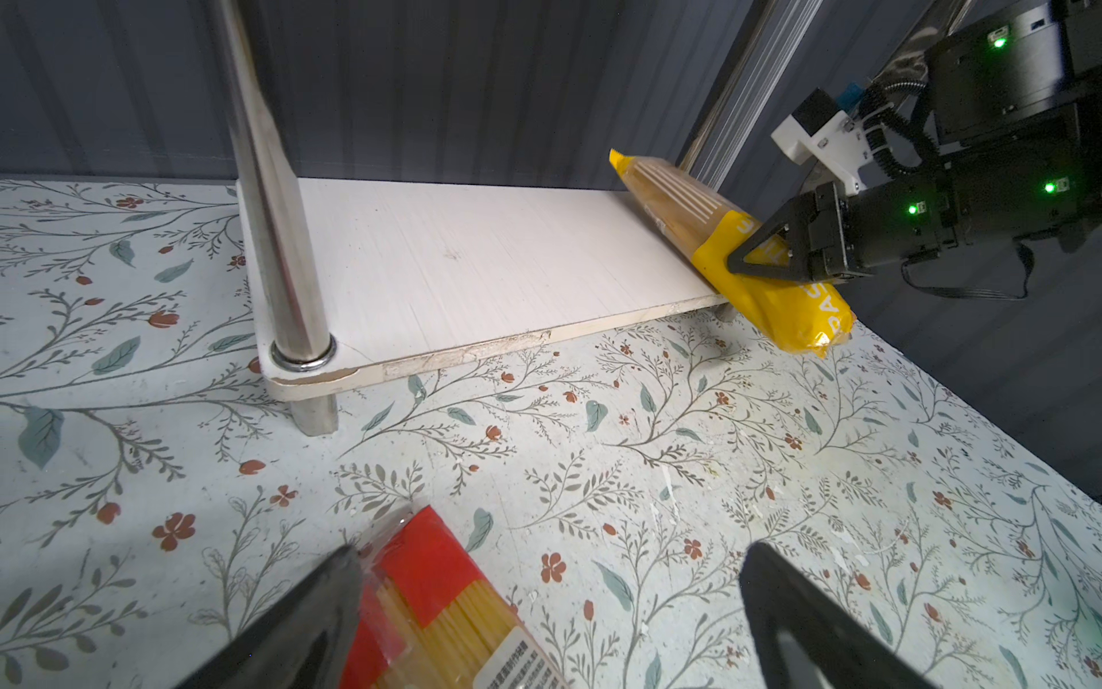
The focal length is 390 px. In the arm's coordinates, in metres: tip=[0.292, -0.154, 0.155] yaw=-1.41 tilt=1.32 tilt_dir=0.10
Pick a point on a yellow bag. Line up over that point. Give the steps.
Yellow bag: pixel (801, 314)
Spot straight below the gripper: (479, 678)
Gap right in the picture ~ 0.236 m
Gap up in the picture ~ 0.227 m
Picture right, in the arm's axes = (cos(yaw), sin(yaw)) = (cos(-1.41), sin(-1.41)) = (0.160, -0.987)
Picture up, in the arm's axes = (-sin(yaw), cos(yaw)) = (0.987, 0.160)
Move = gap right * picture right + gap up * picture up = 0.236 * (0.160, -0.987) + 0.227 * (0.987, 0.160) = (0.262, -0.197) m
New position = tip + move = (0.292, -0.154) + (0.262, -0.197) = (0.554, -0.351) m
Length of the move = sqrt(0.262**2 + (-0.197)**2) = 0.328 m
Lined up before the move (within 0.02 m)? 0.328 >= 0.02, so no
